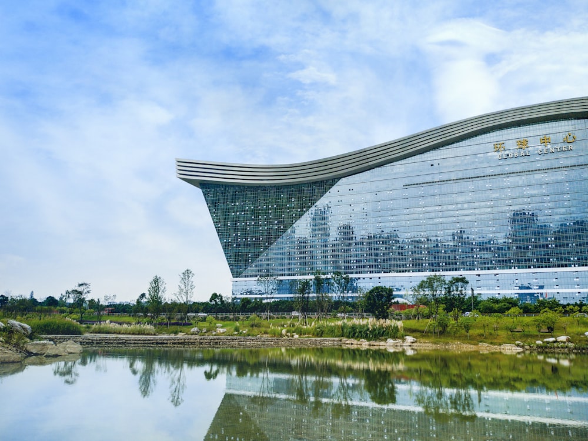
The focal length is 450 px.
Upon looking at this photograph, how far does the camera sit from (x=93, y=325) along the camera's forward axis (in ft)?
200

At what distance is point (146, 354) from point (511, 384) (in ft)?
92.3

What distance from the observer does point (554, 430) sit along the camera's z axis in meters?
14.3

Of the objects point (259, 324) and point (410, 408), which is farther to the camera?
point (259, 324)

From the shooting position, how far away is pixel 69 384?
74.4ft

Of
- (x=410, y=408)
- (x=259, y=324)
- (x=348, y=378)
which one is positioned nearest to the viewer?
(x=410, y=408)

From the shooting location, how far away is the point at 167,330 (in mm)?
59656

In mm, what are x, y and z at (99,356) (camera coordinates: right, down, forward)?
(-15682, 10951, 36375)

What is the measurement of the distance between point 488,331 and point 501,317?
2.79 metres

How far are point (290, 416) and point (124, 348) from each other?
32.4m

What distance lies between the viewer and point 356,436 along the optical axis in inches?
546

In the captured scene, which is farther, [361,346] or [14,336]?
[361,346]

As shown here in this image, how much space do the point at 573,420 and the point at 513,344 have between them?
34020 millimetres

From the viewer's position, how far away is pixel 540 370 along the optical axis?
28.2 metres

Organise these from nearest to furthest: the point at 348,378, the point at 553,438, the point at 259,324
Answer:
the point at 553,438
the point at 348,378
the point at 259,324

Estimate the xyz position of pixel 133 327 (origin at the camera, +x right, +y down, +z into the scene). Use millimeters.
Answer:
(-20396, 13610, 57344)

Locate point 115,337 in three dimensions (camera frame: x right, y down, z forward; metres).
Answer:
(-20.25, 13.25, 51.31)

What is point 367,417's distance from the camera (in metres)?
16.1

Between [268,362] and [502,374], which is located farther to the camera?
[268,362]

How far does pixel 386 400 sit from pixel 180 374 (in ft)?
43.7

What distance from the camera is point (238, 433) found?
1412 centimetres

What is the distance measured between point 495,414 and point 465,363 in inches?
651

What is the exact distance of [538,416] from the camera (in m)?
16.1
